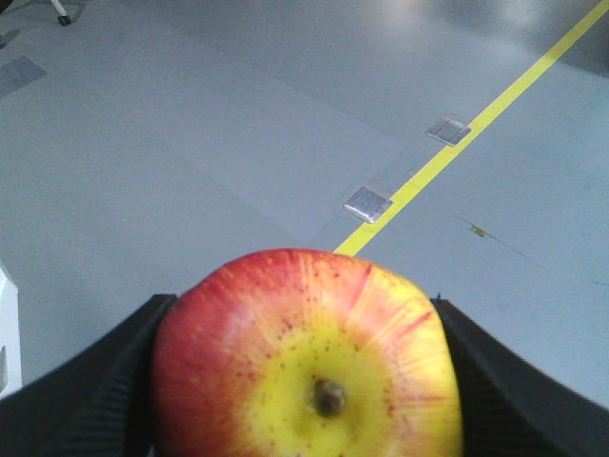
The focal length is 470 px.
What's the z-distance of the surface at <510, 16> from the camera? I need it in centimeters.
211.0

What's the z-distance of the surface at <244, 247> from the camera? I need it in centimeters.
139.6

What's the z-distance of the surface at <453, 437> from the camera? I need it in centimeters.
9.2

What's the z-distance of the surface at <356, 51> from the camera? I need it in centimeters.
202.4

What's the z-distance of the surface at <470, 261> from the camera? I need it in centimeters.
131.0

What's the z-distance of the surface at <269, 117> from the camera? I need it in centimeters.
178.5

